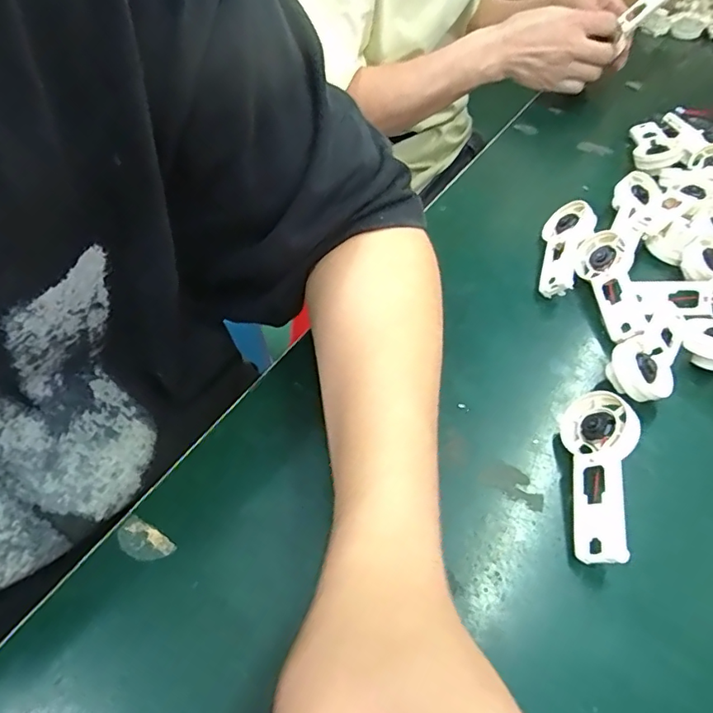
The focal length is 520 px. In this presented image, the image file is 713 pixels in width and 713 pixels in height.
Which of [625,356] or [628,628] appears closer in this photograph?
[628,628]

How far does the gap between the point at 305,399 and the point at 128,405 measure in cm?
12.3

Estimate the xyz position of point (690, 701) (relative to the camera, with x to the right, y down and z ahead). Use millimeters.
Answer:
(142, 147, 221)

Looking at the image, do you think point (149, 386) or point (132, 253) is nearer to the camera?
point (132, 253)

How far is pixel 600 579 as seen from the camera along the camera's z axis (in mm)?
257

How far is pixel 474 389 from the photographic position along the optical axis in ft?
1.084

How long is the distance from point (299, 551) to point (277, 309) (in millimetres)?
149

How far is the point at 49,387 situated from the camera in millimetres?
305

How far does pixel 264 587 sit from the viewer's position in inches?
9.65

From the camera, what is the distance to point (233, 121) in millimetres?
234

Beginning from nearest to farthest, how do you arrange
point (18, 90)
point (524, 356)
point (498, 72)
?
point (18, 90), point (524, 356), point (498, 72)

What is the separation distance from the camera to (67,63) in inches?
7.39

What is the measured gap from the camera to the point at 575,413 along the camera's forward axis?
305mm

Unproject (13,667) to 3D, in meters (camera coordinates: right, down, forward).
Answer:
(-0.149, 0.135, 0.226)

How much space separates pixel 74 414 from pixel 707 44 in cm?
90.6

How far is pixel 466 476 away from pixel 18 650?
228 millimetres

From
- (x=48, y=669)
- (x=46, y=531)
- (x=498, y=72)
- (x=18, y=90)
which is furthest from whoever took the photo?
(x=498, y=72)

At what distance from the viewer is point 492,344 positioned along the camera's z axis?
36.2 centimetres

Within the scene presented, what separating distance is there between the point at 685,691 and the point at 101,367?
0.354m

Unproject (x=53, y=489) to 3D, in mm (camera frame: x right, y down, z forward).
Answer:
(-169, 74, 290)

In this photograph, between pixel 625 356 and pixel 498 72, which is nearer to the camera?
pixel 625 356

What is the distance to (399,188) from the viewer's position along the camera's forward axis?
29.9 centimetres
